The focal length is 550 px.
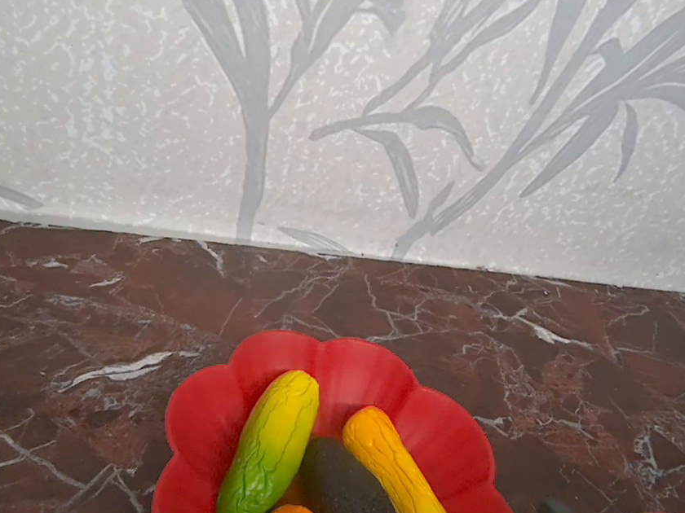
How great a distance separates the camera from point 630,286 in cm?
84.4

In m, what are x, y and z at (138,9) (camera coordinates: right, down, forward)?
(-0.204, -0.229, 0.507)

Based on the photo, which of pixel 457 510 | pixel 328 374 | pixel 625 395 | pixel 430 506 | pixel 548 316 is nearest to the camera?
pixel 430 506

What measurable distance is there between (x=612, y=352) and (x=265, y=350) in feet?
1.367

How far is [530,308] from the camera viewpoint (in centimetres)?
69.6

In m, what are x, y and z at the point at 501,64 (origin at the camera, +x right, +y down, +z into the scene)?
(0.167, -0.198, 0.618)

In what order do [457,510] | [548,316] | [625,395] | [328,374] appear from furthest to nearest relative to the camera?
[548,316] → [625,395] → [328,374] → [457,510]

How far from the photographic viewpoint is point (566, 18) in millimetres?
604

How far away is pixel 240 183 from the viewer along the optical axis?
638 millimetres

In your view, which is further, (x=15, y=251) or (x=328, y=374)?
(x=15, y=251)

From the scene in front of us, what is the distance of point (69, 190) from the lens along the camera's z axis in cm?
60.1

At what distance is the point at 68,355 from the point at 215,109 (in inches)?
11.10

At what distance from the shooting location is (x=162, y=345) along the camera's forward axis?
1.627ft

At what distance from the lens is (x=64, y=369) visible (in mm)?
448

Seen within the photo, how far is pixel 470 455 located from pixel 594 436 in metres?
0.182

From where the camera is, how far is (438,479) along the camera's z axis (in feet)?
1.477

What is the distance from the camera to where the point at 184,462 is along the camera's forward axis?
0.375 m

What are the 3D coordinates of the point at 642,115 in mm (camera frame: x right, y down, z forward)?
(340, -157, 687)

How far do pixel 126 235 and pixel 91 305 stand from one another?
0.112 m

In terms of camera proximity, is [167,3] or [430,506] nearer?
[430,506]

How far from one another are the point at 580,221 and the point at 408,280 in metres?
0.251

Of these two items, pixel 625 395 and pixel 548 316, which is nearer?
pixel 625 395

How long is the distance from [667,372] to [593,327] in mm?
81
